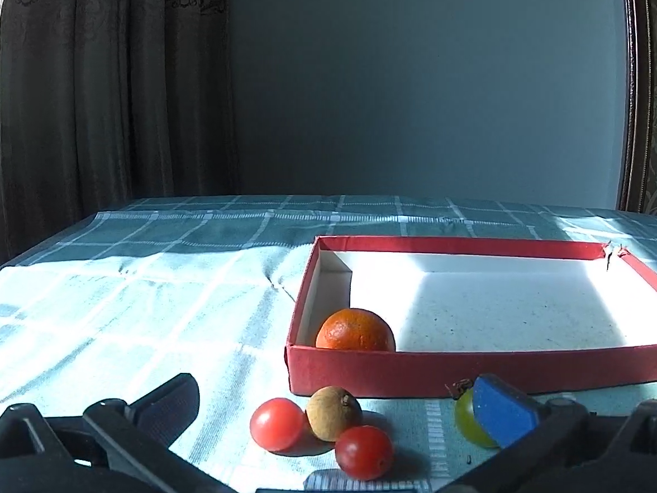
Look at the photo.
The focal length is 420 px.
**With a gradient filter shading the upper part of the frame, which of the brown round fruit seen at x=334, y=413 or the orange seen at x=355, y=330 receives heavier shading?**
the orange

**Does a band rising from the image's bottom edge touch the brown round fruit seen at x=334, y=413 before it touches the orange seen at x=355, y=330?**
yes

